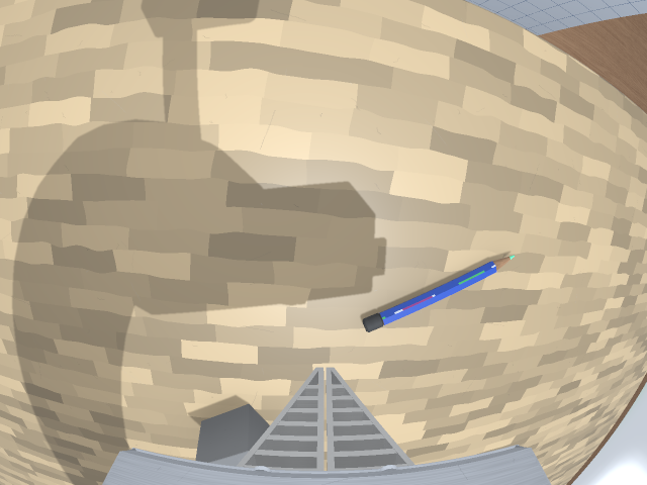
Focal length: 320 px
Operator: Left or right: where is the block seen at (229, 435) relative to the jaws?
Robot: From what I can see, left.
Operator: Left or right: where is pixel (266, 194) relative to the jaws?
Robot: From what I can see, left.
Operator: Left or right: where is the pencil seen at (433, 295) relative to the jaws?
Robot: From what I can see, right.
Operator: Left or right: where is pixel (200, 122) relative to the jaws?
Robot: From what I can see, left.
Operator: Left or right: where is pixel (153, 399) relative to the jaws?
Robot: From what I can see, left.
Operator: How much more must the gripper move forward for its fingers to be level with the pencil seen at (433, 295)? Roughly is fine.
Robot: 5 centimetres in the pointing direction.
